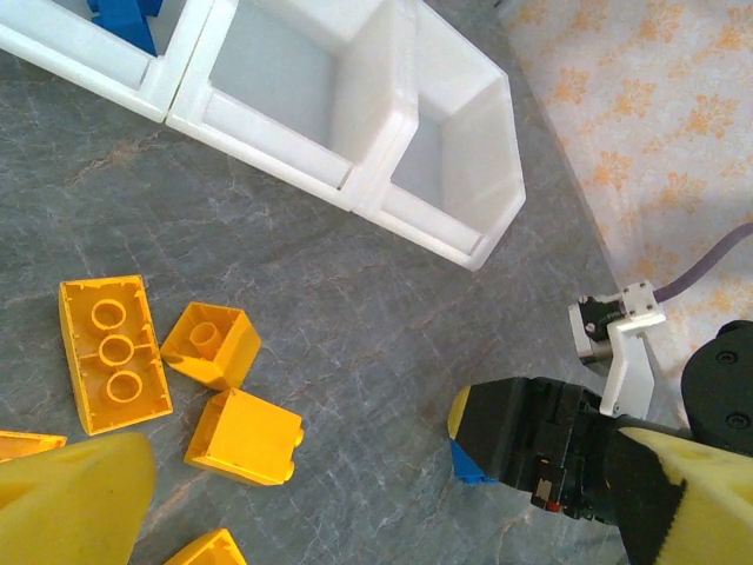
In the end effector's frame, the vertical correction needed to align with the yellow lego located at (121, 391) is 5.2 centimeters down.
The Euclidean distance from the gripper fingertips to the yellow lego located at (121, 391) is 14.3 centimeters.
